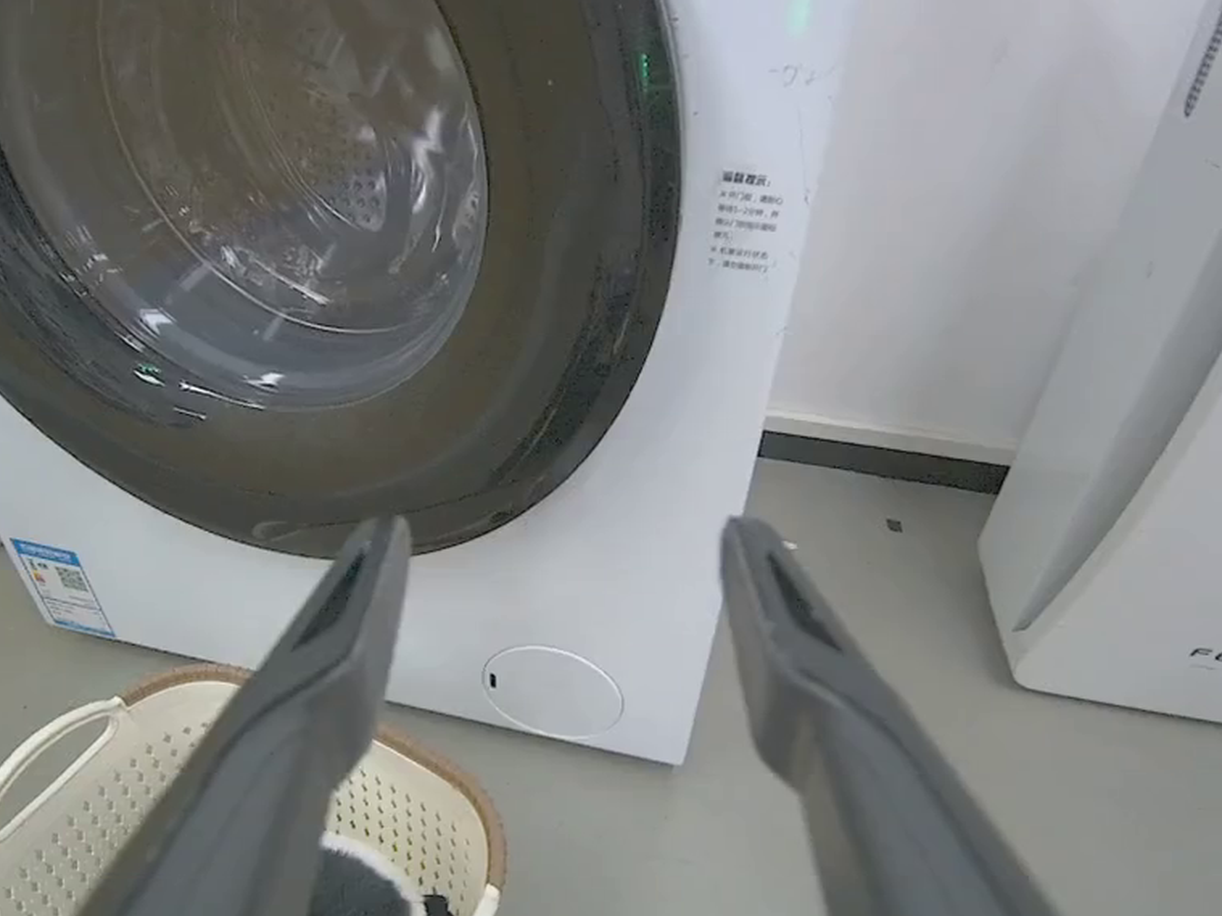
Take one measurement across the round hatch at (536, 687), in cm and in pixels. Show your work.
Actual size: about 11.3 cm
Edge pixels: (483, 674), (622, 710)
Apparent size = sqrt((622 - 483)^2 + (710 - 674)^2) = 144 px
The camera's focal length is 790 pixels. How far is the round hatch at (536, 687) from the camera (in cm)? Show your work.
Distance from the camera = focal length * actual size / apparent size = 790 * 11.3 / 144 = 62.0 cm
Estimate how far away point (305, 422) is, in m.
0.489
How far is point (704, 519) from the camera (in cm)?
48.8
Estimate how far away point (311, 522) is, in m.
0.510
